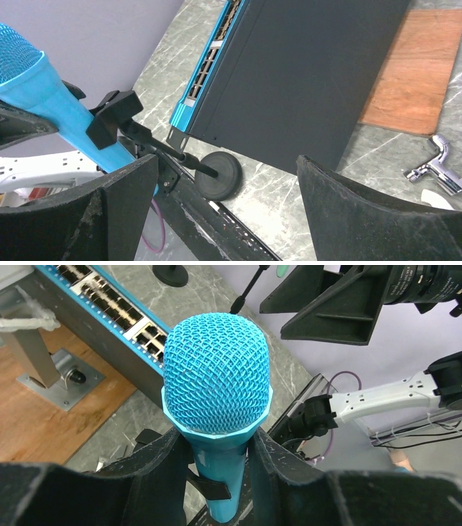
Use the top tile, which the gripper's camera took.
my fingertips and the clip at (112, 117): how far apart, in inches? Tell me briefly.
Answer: The clip at (112, 117) lies roughly 6.3 inches from the fingertips.
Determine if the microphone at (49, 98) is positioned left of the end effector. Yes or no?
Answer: yes
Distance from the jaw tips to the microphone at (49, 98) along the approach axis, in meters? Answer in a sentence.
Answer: Along where the gripper points, the separation between its tips and the microphone at (49, 98) is 0.060 meters.
